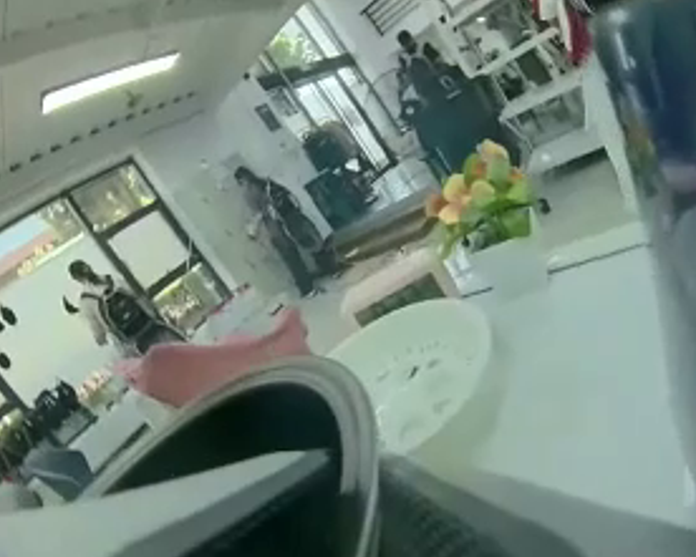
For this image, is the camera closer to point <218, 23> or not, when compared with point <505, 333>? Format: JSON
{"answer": false}
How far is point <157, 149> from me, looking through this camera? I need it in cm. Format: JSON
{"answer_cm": 407}
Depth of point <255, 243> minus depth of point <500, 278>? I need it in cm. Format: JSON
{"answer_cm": 397}
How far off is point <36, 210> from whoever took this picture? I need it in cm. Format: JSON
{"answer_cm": 331}
